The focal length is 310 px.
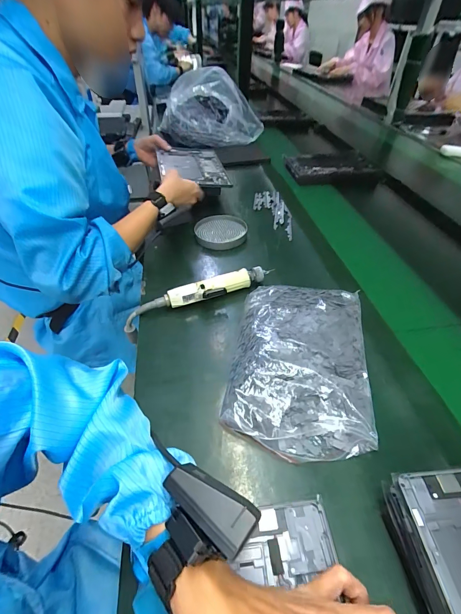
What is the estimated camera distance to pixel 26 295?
691 mm

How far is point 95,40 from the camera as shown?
0.611 meters

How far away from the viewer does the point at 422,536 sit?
0.254 metres

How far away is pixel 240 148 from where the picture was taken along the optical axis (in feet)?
3.561

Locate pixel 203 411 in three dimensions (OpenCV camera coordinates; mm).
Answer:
(-33, 132, 388)

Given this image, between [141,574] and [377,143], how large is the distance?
6.094ft

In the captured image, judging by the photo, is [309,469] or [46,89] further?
[46,89]

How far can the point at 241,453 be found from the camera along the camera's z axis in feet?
1.165

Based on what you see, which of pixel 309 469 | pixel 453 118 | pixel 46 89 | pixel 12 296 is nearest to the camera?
pixel 309 469

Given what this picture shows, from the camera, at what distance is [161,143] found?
0.856 metres

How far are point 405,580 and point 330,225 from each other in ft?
2.332

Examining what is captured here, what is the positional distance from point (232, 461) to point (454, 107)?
189.6 cm

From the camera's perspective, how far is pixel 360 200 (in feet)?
3.105

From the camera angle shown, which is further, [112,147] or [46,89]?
[112,147]

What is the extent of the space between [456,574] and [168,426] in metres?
0.292

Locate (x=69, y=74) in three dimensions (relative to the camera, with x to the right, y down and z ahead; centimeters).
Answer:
(-28.6, -41.4, 54.6)

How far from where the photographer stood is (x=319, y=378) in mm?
391

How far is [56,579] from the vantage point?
39.5 centimetres

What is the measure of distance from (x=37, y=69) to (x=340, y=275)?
593 mm

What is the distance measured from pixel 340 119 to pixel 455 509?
236.0cm

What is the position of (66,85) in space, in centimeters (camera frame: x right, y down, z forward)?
(-28.4, -38.5, 53.3)

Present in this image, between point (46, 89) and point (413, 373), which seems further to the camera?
point (46, 89)

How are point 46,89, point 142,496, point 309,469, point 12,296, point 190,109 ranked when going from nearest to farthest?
point 142,496 < point 309,469 < point 46,89 < point 12,296 < point 190,109
